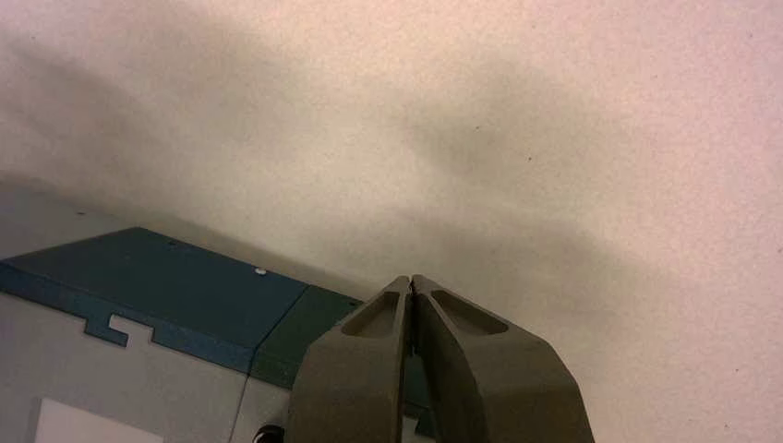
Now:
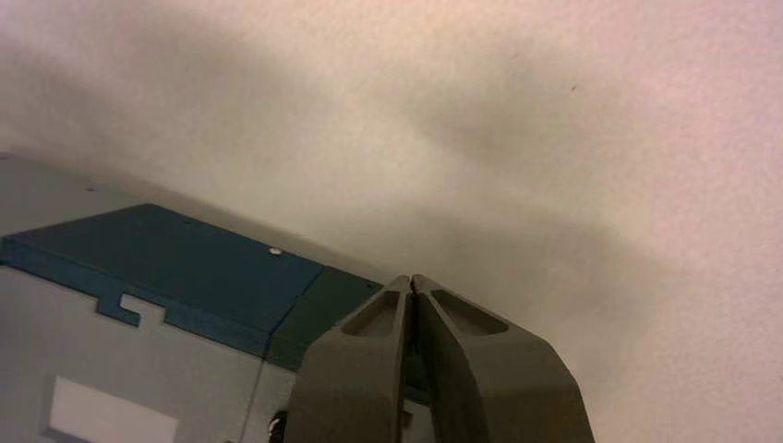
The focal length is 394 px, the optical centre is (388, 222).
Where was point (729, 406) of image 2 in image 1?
out of view
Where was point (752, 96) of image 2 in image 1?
[680, 171]
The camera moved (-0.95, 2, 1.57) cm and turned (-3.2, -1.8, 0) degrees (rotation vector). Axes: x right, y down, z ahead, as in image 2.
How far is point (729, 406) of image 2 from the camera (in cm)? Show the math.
In image 1: out of view, so can't triangulate
Depth by eye ~ 20.2 cm
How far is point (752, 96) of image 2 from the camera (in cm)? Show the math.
In image 1: (680, 171)
Lens distortion: small
With the camera's turn undone = (680, 171) rotated by (3.2, 1.8, 0) degrees = (702, 147)
Shift in y = 147 - 96 = 51 px
Pixels from centre = 147 - 222 = -75 px
Depth = (focal length * move down - pixels from centre * move ahead) / shift = (394 * 2 - (-75) * 1.57) / 51 = (788 - (-117.75)) / 51 = 905.75 / 51 = 17.8 cm
